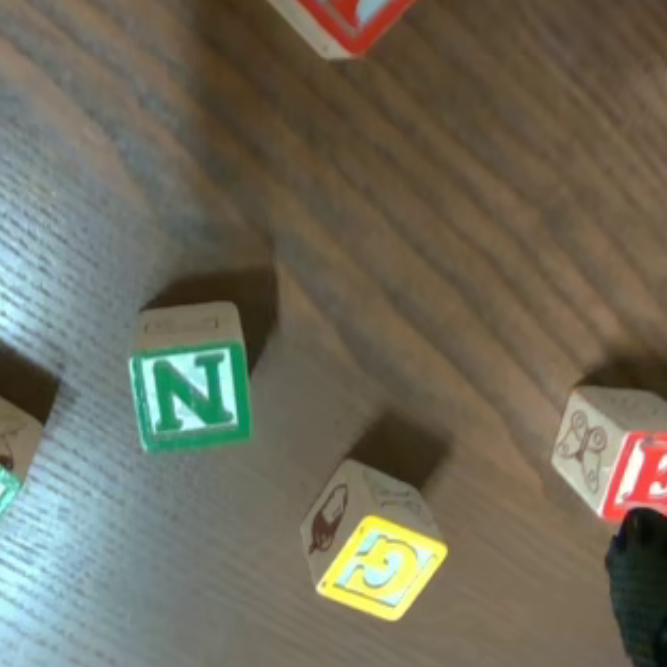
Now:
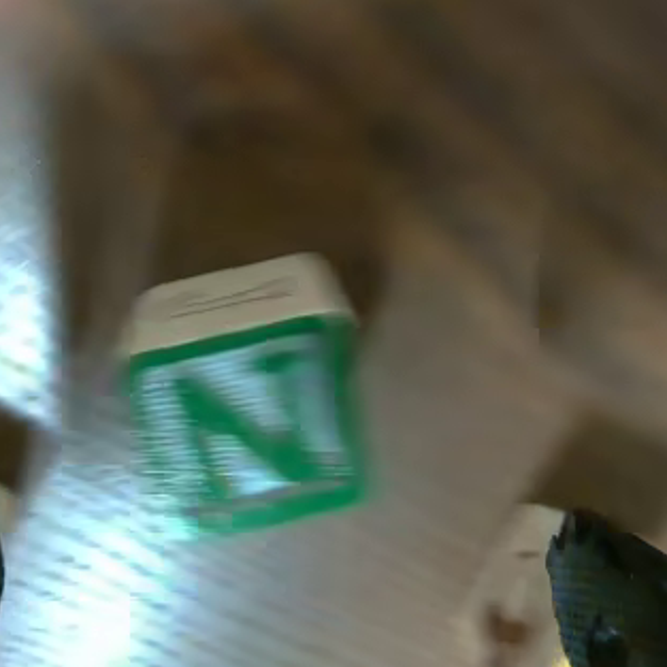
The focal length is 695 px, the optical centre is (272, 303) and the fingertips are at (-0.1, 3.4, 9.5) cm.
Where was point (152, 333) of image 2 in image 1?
[145, 341]
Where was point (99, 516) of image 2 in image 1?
[89, 441]
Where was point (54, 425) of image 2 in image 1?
[71, 383]
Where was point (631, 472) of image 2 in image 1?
[410, 448]
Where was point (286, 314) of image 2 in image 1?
[218, 338]
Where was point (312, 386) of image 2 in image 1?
[228, 375]
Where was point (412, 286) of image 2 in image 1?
[290, 329]
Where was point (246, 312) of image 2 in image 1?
[196, 334]
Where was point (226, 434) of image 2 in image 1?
[177, 398]
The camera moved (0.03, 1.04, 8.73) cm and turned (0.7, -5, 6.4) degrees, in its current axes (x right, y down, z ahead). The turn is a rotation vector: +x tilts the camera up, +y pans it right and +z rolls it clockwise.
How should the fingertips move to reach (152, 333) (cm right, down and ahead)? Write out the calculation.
Same point in image 1: (145, 341)
Lens distortion: small
With the camera's turn undone = (145, 341) rotated by (-0.7, 5, -6.4) degrees = (212, 359)
Disparity in x = 212 - 152 = 60 px
Pixels from centre = 212 - 272 = -60 px
Depth = (focal length * move right - pixels from centre * move ahead) / disparity = (695 * 0.03 - (-60) * 8.73) / 60 = (20.85 - (-523.8)) / 60 = 544.65 / 60 = 9.1 cm
Right of the camera = (x - centre x) * depth / focal length = (152 - 272) * 9.1 / 695 = -1.6 cm
Down from the camera = (y - centre y) * depth / focal length = (333 - 303) * 9.1 / 695 = 0.4 cm
Offset = (right, down, depth) - fingertips = (-1.6, 0.4, 9.1) - (-0.1, 3.4, 9.5) = (-1.5, -3.0, -0.4) cm
Is that point where the fingertips would close? no
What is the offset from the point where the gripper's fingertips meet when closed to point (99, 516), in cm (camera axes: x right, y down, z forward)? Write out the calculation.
Same point in image 1: (89, 441)
Lens distortion: small
With the camera's turn undone = (89, 441) rotated by (-0.7, 5, -6.4) degrees = (169, 463)
Disparity in x = 169 - 99 = 70 px
Pixels from centre = 169 - 272 = -103 px
Depth = (focal length * move right - pixels from centre * move ahead) / disparity = (695 * 0.03 - (-103) * 8.73) / 70 = (20.85 - (-899.19)) / 70 = 920.04 / 70 = 13.1 cm
Right of the camera = (x - centre x) * depth / focal length = (99 - 272) * 13.1 / 695 = -3.3 cm
Down from the camera = (y - centre y) * depth / focal length = (516 - 303) * 13.1 / 695 = 4.0 cm
Offset = (right, down, depth) - fingertips = (-3.3, 4.0, 13.1) - (-0.1, 3.4, 9.5) = (-3.2, 0.6, 3.6) cm
Is that point where the fingertips would close? no
